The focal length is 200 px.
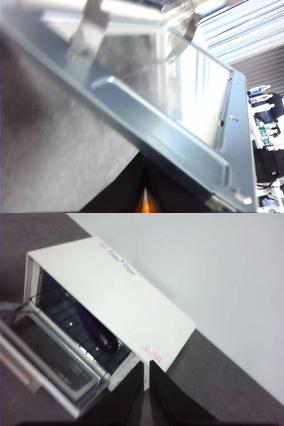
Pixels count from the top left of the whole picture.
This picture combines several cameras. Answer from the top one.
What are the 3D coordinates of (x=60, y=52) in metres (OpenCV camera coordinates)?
(-0.048, -0.031, 0.113)

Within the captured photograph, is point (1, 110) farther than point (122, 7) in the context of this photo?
No

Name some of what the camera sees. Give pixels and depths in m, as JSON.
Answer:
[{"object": "oven door", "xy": [195, 102], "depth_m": 0.273}]

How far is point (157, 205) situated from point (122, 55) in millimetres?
242

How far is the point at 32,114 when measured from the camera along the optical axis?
0.526ft

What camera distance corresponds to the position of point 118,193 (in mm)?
77

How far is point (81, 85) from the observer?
0.329 feet

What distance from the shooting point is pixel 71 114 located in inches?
7.55

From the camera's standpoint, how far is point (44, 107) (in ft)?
0.56

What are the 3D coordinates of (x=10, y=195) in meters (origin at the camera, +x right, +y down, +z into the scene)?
(-0.089, 0.059, 0.133)

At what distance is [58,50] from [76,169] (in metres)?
0.11

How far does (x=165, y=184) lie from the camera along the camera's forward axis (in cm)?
8.0

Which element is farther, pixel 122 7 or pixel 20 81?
pixel 122 7

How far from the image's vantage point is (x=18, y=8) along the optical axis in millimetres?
130

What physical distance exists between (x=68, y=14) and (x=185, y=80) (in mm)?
197

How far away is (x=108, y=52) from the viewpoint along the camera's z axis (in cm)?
26.2

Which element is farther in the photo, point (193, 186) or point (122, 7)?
point (122, 7)
